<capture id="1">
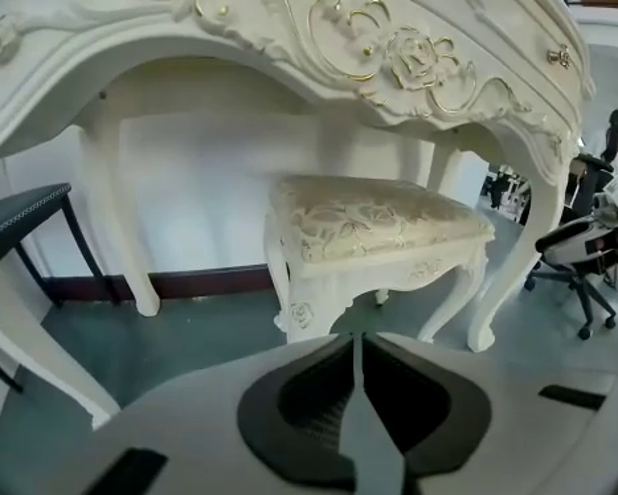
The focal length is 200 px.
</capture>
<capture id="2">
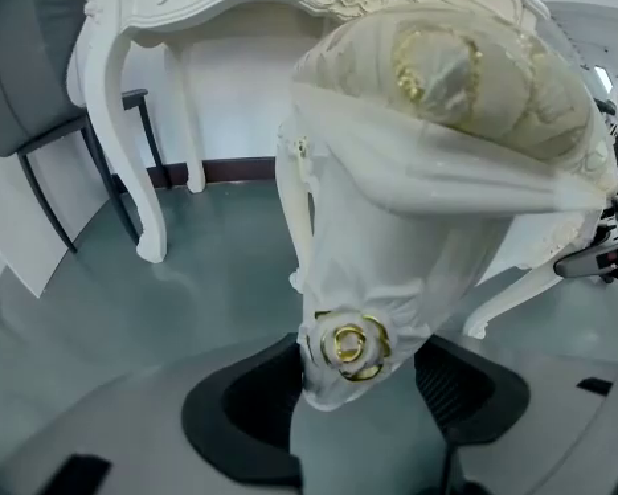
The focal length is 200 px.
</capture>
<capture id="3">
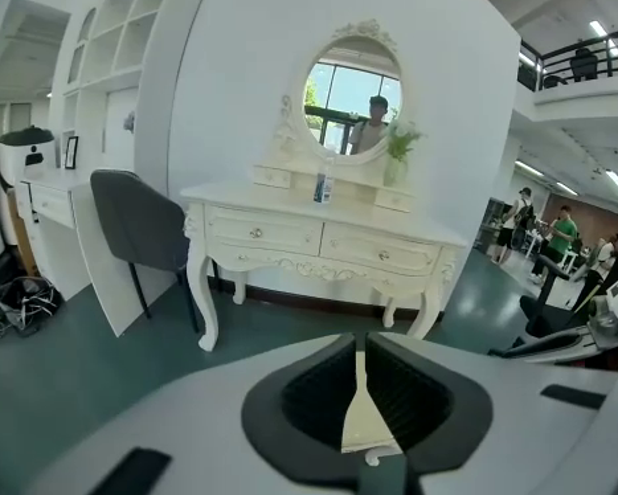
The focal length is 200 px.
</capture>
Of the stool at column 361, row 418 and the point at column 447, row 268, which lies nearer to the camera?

the stool at column 361, row 418

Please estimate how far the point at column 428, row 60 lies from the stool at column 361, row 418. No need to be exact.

Approximately 138 centimetres.

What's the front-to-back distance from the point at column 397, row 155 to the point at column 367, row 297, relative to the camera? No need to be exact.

47 centimetres, approximately.

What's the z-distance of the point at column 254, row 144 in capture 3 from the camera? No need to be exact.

Somewhere near 94 centimetres.

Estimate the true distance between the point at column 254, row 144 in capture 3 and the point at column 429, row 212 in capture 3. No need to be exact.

Around 96 centimetres.

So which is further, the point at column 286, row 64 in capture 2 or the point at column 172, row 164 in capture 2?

The point at column 172, row 164 in capture 2, by depth.

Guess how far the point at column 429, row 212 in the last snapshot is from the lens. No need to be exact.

That's 92 centimetres.

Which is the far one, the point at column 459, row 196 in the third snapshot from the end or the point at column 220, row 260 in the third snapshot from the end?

The point at column 459, row 196 in the third snapshot from the end, it's more distant.

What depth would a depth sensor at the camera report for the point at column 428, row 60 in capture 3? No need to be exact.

That's 62 centimetres.

